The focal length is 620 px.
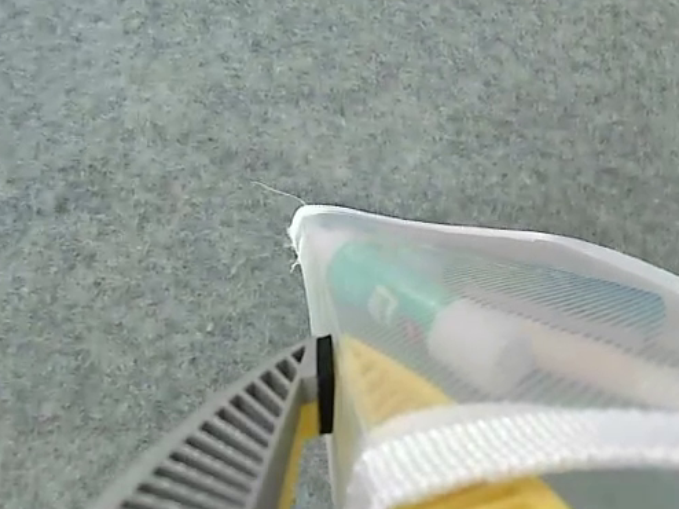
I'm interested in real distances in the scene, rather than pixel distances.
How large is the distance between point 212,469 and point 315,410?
0.03m

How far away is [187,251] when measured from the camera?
0.28 meters

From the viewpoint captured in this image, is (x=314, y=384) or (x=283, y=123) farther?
(x=283, y=123)

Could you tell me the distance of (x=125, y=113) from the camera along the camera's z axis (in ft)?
0.94

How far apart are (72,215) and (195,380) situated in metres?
0.09

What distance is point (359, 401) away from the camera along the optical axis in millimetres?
110

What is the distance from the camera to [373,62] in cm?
31.7

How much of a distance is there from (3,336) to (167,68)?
0.14m

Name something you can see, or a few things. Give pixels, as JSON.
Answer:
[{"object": "stationery", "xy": [481, 337]}, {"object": "translucent white mesh pouch", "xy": [584, 278]}]

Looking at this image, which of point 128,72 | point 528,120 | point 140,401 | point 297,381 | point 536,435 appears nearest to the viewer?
point 536,435

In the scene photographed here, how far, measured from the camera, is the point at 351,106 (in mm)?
309

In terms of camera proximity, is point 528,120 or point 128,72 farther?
point 528,120

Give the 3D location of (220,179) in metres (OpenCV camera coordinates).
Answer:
(-0.054, -0.034, 0.288)

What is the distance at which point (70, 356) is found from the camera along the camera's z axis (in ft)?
0.85

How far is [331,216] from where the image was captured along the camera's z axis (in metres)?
0.29

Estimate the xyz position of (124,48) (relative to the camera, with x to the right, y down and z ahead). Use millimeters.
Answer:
(-99, -94, 293)

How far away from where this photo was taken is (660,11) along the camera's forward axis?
0.36 metres

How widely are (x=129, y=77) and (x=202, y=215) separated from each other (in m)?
0.07
